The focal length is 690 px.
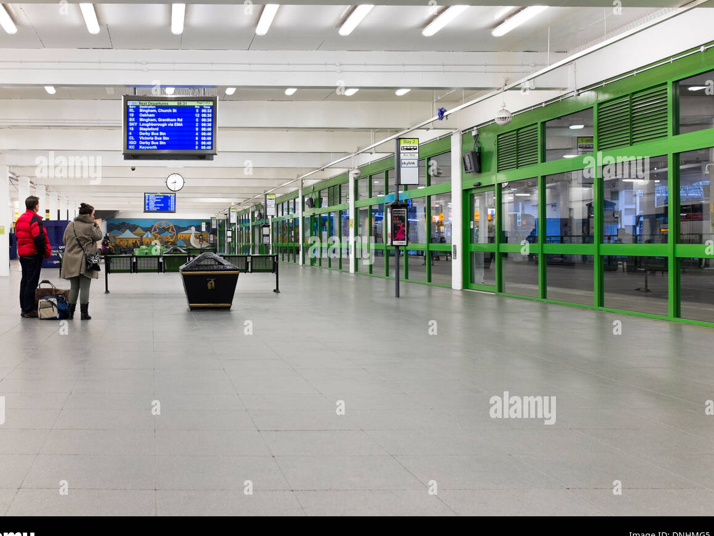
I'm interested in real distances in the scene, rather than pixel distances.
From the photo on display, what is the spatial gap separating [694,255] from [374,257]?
15304 mm

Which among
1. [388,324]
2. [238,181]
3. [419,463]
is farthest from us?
[238,181]

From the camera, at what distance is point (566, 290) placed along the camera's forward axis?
1604 cm

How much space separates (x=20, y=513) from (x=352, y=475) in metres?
1.52

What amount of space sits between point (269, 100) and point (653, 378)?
44.4 feet

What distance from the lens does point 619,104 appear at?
38.0 ft

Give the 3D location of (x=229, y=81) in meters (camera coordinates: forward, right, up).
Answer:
(12.99, -2.40, 3.52)

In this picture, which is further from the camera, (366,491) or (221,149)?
(221,149)

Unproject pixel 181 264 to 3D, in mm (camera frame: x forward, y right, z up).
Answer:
(18275, -4680, 98)

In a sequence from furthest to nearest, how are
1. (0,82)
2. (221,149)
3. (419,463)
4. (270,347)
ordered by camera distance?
(221,149), (0,82), (270,347), (419,463)

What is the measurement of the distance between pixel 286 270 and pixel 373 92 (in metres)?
13.9

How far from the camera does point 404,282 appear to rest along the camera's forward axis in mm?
20769

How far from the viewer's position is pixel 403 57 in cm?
1337

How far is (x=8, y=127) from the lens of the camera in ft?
56.9

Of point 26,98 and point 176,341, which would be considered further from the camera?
point 26,98

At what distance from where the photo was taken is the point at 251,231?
51310 mm

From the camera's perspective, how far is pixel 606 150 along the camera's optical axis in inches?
471

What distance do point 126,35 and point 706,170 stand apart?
969 centimetres

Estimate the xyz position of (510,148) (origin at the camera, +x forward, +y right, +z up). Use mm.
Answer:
(15226, 3372, 2630)

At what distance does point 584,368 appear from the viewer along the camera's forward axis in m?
6.51

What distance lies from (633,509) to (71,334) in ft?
25.0

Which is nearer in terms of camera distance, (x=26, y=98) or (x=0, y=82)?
(x=0, y=82)

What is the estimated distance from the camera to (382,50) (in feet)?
43.6
